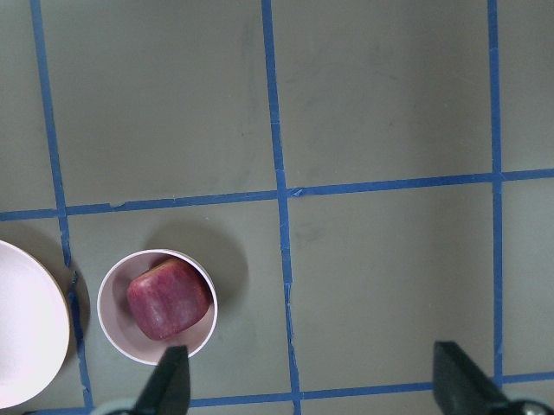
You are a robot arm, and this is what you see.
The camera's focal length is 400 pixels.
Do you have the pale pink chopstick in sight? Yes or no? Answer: no
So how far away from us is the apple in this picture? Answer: Its depth is about 15.1 inches.
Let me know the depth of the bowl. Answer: About 16.0 inches.
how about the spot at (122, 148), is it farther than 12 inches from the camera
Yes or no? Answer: yes
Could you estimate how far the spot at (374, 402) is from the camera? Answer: The depth is 18.3 inches.
